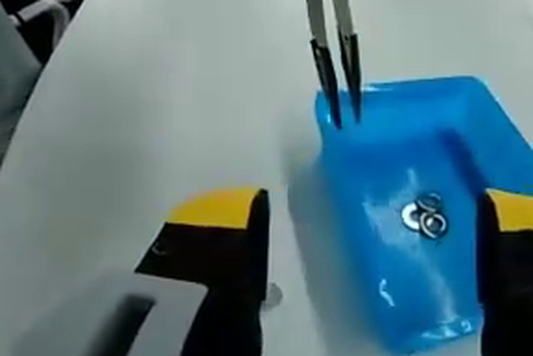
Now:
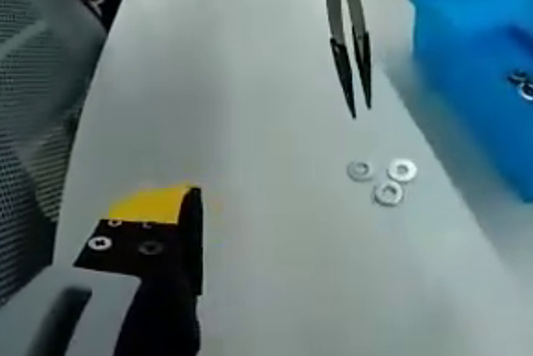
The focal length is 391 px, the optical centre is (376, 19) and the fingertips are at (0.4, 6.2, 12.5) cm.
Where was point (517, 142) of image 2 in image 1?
[404, 294]
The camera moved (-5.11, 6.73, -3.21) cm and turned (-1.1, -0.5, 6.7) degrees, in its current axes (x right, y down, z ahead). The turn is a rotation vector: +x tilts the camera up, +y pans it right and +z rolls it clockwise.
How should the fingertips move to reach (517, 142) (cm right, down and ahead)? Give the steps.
In image 1: (404, 294)
Lens distortion: too large to triangulate
Depth by eye ≈ 18.2 cm
Right of the camera ≈ 7.2 cm
Down from the camera ≈ 6.3 cm
Offset = (right, down, depth) - fingertips = (7.2, 6.3, 18.2) - (0.4, 6.2, 12.5) = (6.8, 0.1, 5.7) cm
Between the fingers? no
